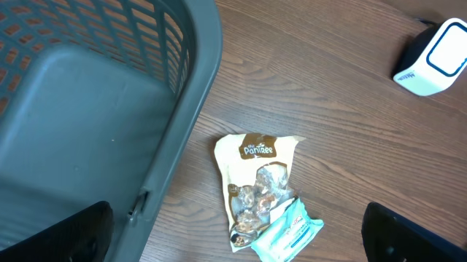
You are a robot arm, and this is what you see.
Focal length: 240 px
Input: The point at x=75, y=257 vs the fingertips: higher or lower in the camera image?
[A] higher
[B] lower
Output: B
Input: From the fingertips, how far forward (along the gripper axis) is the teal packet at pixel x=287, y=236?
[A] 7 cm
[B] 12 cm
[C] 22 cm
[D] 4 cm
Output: C
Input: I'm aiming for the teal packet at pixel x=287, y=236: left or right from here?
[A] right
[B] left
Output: A
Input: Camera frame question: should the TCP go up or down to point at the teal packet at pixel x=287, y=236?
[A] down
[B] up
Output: A
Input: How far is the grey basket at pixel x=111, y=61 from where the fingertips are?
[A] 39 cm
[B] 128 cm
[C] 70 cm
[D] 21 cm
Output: A
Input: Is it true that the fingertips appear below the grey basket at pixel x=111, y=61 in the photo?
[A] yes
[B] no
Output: A
